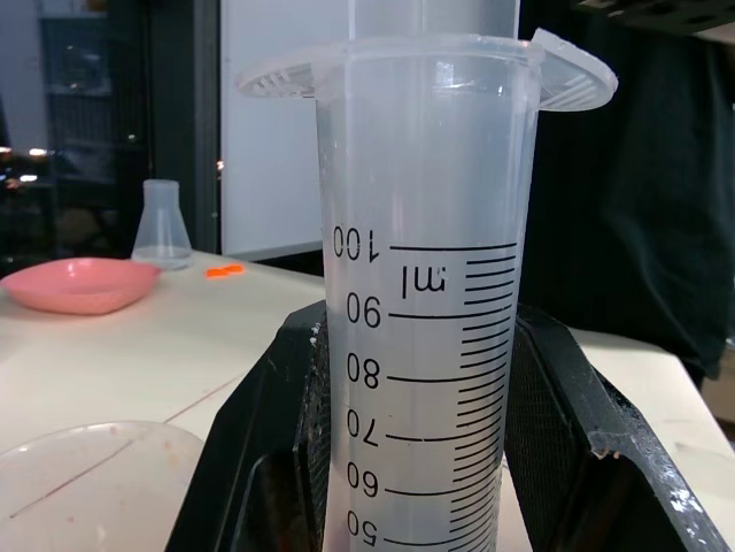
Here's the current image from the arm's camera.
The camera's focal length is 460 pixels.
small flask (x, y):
(162, 225)
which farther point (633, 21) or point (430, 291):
Point (633, 21)
